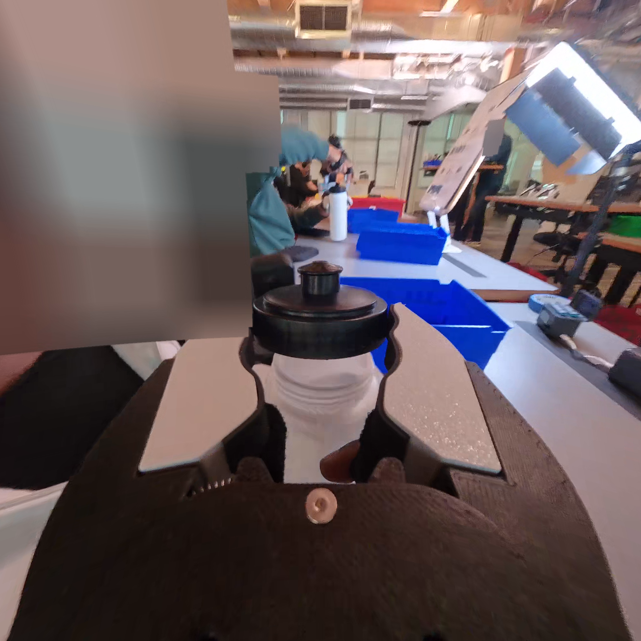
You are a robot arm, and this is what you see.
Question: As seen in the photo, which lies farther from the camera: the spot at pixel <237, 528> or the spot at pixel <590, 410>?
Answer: My answer is the spot at pixel <590, 410>.

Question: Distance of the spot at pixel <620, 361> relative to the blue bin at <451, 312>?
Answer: 265 mm

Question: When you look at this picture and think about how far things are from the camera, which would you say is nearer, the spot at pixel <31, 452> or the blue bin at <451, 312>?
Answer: The spot at pixel <31, 452>, I think.

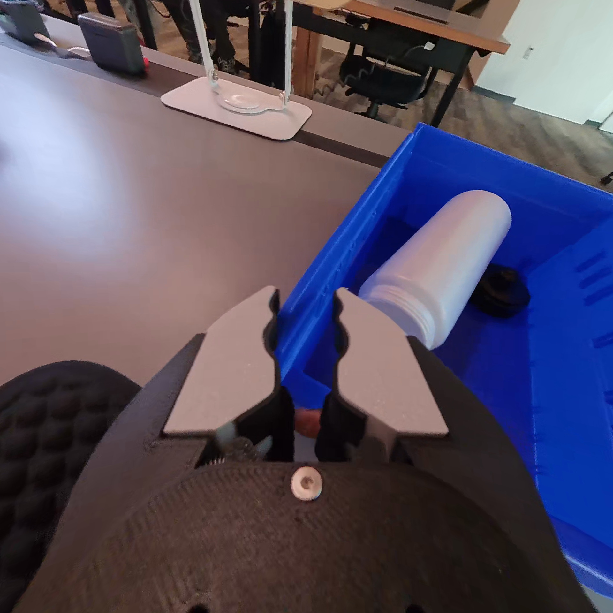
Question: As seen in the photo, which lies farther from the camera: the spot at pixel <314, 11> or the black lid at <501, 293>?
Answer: My answer is the spot at pixel <314, 11>.

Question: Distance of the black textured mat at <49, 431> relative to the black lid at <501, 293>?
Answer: 367 mm

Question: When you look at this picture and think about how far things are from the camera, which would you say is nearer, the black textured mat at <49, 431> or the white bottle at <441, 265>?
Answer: The black textured mat, I think.

